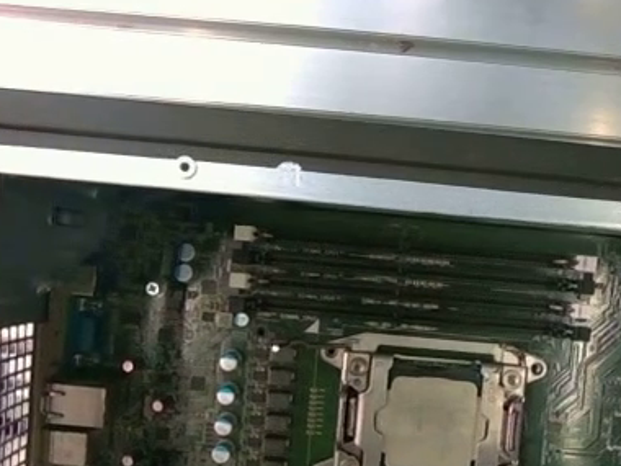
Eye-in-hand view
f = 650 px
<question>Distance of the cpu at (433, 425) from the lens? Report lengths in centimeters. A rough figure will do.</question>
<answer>roughly 28 centimeters</answer>
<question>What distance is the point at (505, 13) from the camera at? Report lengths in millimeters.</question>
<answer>roughly 319 millimeters</answer>
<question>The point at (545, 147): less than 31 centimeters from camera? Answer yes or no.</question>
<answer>yes</answer>
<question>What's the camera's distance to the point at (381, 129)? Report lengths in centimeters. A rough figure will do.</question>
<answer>roughly 14 centimeters</answer>
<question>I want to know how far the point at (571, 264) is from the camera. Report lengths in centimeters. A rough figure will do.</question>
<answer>roughly 28 centimeters</answer>
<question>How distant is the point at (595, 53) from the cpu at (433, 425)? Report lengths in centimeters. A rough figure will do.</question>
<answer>roughly 20 centimeters</answer>
